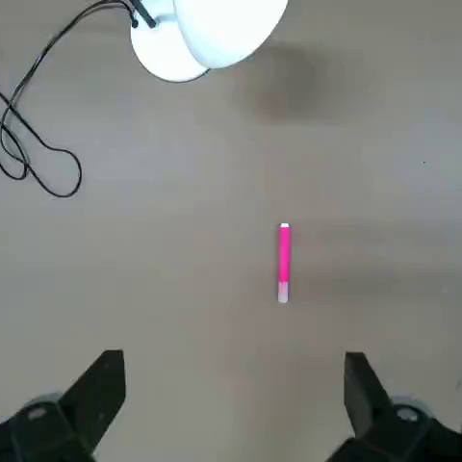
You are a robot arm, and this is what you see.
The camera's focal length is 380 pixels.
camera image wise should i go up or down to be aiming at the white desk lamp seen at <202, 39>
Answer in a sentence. Shift up, then it points at the white desk lamp seen at <202, 39>.
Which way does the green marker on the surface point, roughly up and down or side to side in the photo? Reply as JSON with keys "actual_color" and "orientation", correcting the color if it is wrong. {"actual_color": "pink", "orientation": "up and down"}
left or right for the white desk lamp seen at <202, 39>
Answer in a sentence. I'm going with left.
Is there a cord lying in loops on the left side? Yes
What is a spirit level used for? It is used to check whether a surface is perfectly horizontal or vertical.
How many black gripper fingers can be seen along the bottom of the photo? Two
